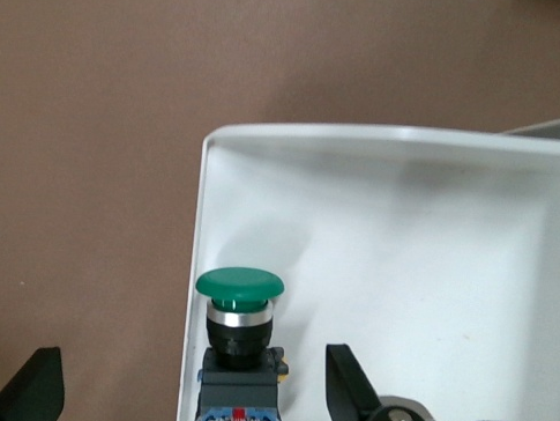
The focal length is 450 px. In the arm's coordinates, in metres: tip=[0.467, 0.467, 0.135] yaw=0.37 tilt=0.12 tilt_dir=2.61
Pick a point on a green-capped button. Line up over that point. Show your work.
Green-capped button: at (237, 289)
Where the gripper would land: (202, 327)
Gap right in the image ≈ 0.015 m
Gap up in the image ≈ 0.018 m
Image right, in the arm's axes = (cos(yaw), sin(yaw)) = (cos(0.37), sin(0.37)) = (0.932, 0.362)
Image up, in the arm's axes = (-sin(yaw), cos(yaw)) = (-0.362, 0.932)
Move = gap right * image right + gap up * image up = 0.015 * (0.932, 0.362) + 0.018 * (-0.362, 0.932) = (0.007, 0.022) m
New position = tip + move = (0.467, 0.467) + (0.007, 0.022) = (0.474, 0.489) m
Length of the move = sqrt(0.007^2 + 0.022^2) = 0.023 m
Already lined up (within 0.02 m)? 0.023 >= 0.02, so no
